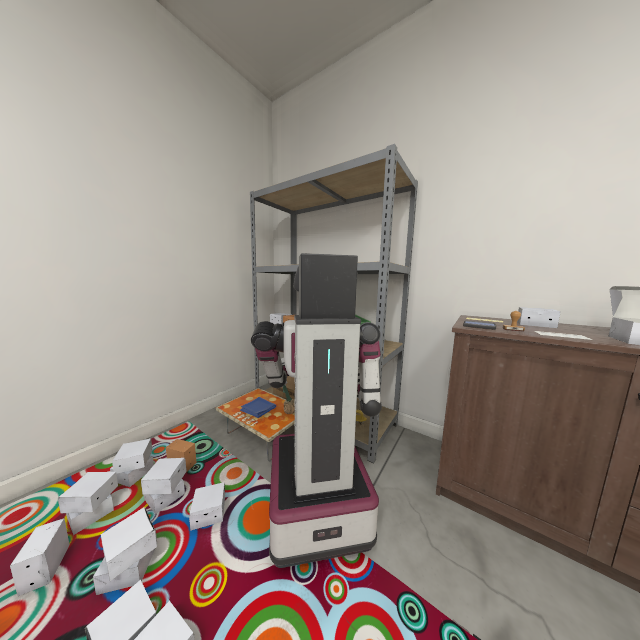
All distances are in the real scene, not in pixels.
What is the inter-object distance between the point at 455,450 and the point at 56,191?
213.6cm

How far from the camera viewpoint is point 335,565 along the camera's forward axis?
79.8 cm

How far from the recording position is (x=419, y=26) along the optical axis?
1.260 meters

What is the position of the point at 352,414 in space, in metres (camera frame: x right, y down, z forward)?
(0.110, 0.320, 0.763)

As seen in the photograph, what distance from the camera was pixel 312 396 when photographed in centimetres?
72.6

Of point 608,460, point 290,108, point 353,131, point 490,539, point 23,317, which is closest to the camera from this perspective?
point 608,460

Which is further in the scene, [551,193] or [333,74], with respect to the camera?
[333,74]

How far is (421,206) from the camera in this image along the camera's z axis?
4.471 feet

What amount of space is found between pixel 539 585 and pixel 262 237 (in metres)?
2.393

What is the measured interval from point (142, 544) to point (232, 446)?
621 millimetres

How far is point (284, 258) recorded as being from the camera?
80.78 inches

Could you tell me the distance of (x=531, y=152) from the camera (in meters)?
1.068

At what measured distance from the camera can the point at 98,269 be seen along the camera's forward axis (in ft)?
3.833

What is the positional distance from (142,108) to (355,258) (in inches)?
61.33

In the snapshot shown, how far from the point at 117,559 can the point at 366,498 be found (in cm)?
80.5

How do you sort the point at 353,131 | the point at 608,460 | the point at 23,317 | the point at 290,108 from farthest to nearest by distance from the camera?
1. the point at 290,108
2. the point at 353,131
3. the point at 23,317
4. the point at 608,460

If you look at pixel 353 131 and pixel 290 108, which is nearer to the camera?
pixel 353 131

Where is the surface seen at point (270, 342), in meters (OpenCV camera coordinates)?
(-0.190, 0.086, 0.864)

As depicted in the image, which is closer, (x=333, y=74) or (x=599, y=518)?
(x=599, y=518)

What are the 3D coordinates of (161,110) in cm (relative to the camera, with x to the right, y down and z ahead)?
(-92.1, -121.8, 131.0)

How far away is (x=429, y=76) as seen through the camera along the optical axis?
1261 mm

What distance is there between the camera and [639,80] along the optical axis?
0.876m

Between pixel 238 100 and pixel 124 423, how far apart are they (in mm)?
2339
